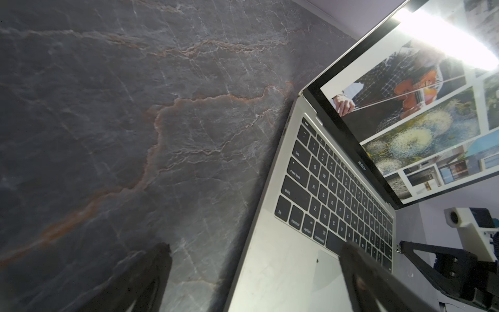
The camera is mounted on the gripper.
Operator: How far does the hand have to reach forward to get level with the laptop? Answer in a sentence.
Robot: The remaining forward travel before the fingers are even with the laptop is 14.5 centimeters.
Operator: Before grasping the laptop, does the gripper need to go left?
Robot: no
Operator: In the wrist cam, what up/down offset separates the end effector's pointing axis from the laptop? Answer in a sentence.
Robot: The gripper-frame vertical offset from the gripper line to the laptop comes out to 0.6 centimeters up.
